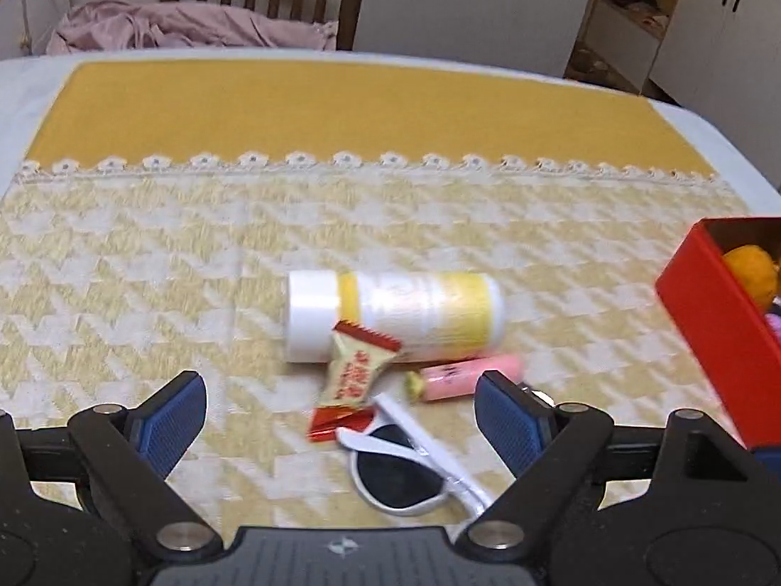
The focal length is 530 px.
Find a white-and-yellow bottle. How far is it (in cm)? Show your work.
Location: (395, 310)
Endpoints: (287, 316), (503, 316)
Size in pixels = 503 - 287 = 216 px
True size: about 10.5 cm
Depth = focal length * true size / size in pixels = 530 * 10.5 / 216 = 25.8 cm
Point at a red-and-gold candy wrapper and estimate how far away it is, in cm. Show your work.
Location: (356, 381)
Endpoints: (331, 439), (369, 330)
Size in pixels = sqrt((369 - 331)^2 + (439 - 330)^2) = 115 px
True size: about 5.4 cm
Depth = focal length * true size / size in pixels = 530 * 5.4 / 115 = 24.9 cm
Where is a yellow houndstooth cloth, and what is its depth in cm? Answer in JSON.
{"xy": [120, 277], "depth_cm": 28.9}
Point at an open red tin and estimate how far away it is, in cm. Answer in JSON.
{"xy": [773, 348], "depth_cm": 23.5}
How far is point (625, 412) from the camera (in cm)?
26.7
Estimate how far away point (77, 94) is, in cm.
42.6
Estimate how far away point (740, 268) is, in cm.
29.4
